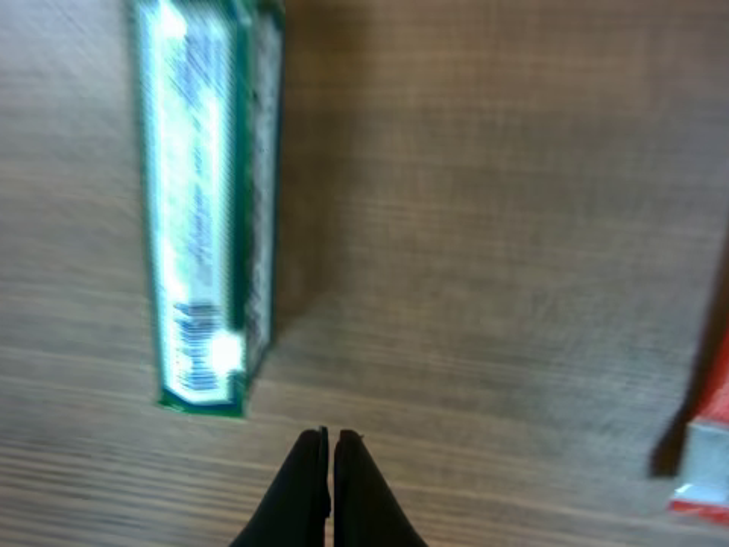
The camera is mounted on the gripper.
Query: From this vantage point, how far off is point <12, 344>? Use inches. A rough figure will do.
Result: It's roughly 6 in from the lens.
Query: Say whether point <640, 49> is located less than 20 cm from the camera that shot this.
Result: Yes
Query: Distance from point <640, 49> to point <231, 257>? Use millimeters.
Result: It comes to 98 mm.
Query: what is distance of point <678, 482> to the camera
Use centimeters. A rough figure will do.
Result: Close to 15 cm.
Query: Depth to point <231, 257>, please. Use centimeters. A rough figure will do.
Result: 10 cm, roughly.
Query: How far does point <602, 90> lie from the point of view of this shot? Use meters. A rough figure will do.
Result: About 0.11 m.
